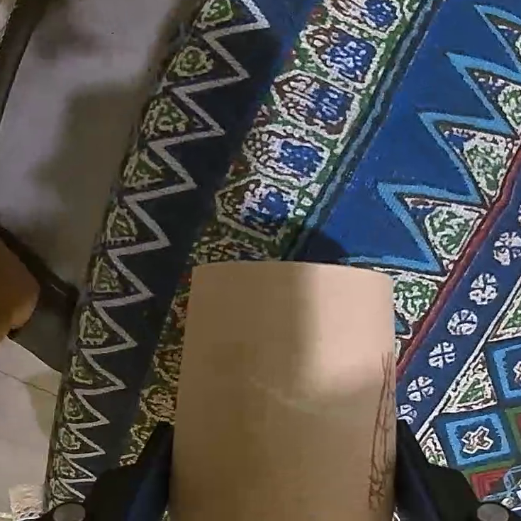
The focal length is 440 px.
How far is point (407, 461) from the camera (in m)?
0.094
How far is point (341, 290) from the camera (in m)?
0.088
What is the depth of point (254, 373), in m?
0.086
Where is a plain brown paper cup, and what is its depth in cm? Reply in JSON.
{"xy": [283, 456], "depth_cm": 8.3}
